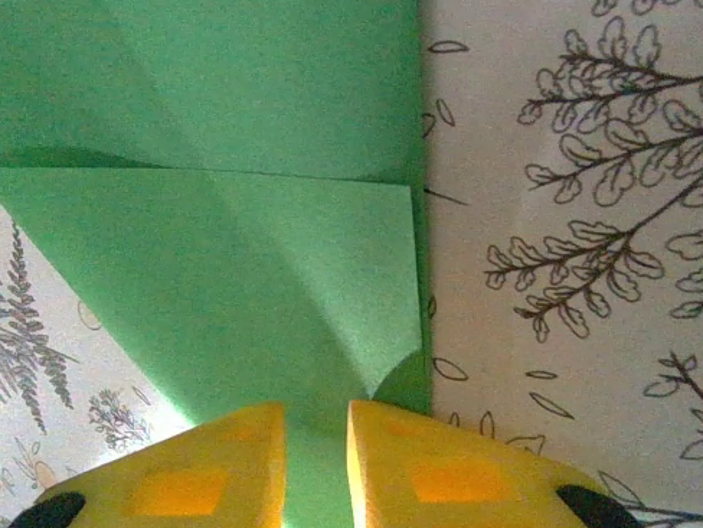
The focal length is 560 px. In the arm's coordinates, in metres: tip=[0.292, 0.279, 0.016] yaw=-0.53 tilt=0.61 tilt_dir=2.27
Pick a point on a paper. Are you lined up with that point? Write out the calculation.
Paper: pixel (209, 85)
Going straight down, the gripper lands at: (327, 421)
Offset right in the image ≈ -0.020 m
Offset up in the image ≈ 0.056 m
Image right, in the arm's axes = (cos(yaw), sin(yaw)) = (cos(-0.53), sin(-0.53)) = (0.863, -0.506)
Image up, in the arm's axes = (-sin(yaw), cos(yaw)) = (0.506, 0.863)
Move = offset right · image right + offset up · image up = -0.020 · (0.863, -0.506) + 0.056 · (0.506, 0.863) = (0.011, 0.058) m
New position = tip + move = (0.292, 0.279) + (0.011, 0.058) = (0.303, 0.337) m
Length of the move = √(0.011² + 0.058²) = 0.059 m
Lined up (within 0.02 m)? 0.059 ≥ 0.02, so no
